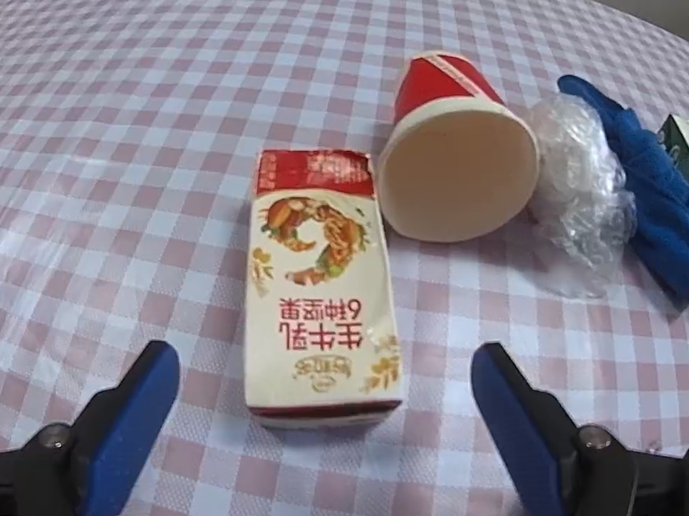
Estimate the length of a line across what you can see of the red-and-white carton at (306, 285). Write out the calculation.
Physical span ≈ 5.0 cm
Opposite edges: (247, 286), (391, 284)
Apparent span = sqrt((391 - 247)^2 + (286 - 284)^2) = 144 px
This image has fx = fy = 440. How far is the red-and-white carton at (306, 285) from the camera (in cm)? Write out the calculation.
Depth = focal length * physical span / apparent span = 440 * 5.0 / 144 = 15.3 cm
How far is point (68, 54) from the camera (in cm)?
29.8
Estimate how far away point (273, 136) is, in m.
0.238
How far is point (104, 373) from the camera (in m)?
0.160
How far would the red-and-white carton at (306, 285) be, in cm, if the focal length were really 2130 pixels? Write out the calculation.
Depth = focal length * physical span / apparent span = 2130 * 5.0 / 144 = 74.0 cm
